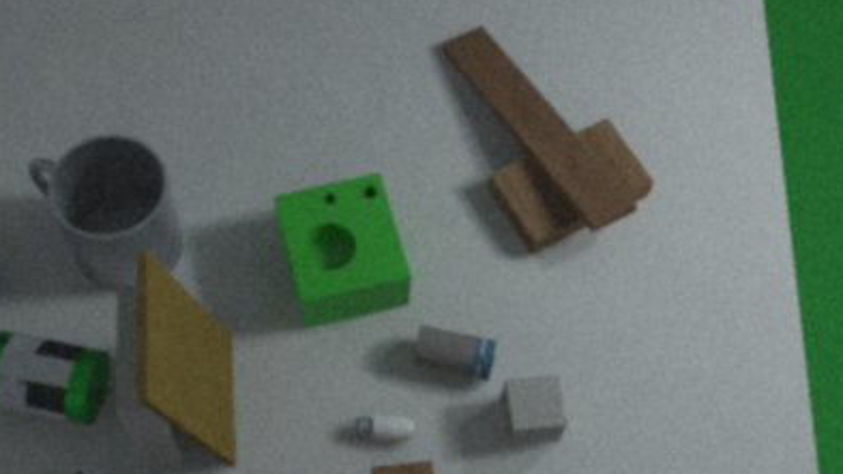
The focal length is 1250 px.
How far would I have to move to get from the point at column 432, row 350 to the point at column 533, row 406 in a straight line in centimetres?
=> About 9 centimetres.
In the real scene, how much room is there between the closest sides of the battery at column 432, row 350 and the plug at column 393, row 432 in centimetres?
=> About 4 centimetres.
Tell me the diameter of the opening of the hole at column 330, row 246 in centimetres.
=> About 4 centimetres.
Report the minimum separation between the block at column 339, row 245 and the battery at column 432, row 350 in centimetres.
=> About 3 centimetres.
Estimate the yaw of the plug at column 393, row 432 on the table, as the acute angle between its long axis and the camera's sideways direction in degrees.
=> About 3°.
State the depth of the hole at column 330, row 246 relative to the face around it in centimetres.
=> About 2 centimetres.
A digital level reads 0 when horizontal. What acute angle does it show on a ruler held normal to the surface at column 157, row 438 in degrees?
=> About 0°.
